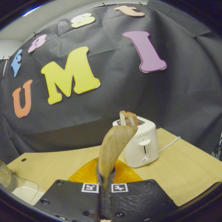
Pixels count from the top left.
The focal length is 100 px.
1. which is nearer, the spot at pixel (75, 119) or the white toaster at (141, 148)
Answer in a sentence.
When the spot at pixel (75, 119) and the white toaster at (141, 148) are compared by distance to the camera, the closer is the white toaster at (141, 148).
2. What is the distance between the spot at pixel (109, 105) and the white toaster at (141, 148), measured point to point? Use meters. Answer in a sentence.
As the crow flies, the spot at pixel (109, 105) to the white toaster at (141, 148) is 0.295 m.
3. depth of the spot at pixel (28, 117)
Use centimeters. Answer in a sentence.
From where the picture was taken, the spot at pixel (28, 117) is about 58.4 cm away.
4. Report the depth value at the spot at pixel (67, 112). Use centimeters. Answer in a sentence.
Looking through the camera, the spot at pixel (67, 112) is about 54.0 cm away.
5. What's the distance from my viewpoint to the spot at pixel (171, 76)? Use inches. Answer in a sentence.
The spot at pixel (171, 76) has a depth from the camera of 17.3 in.
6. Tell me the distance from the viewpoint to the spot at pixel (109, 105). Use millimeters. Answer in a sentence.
In camera coordinates, the spot at pixel (109, 105) has a depth of 507 mm.
